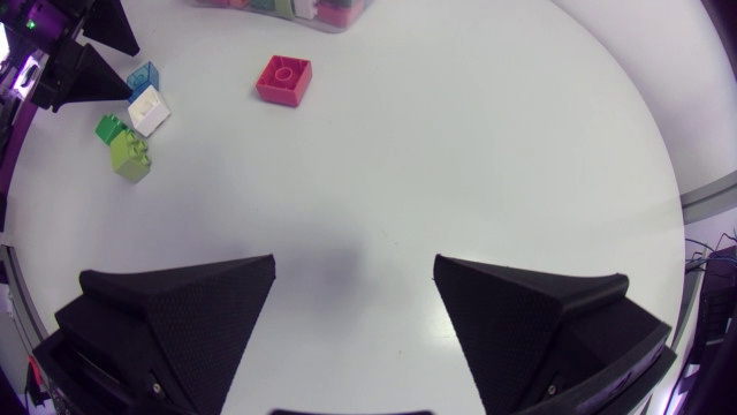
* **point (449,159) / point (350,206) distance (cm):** 8.2
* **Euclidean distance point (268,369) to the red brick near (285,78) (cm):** 20.9
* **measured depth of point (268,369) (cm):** 14.0
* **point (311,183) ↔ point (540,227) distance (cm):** 18.6
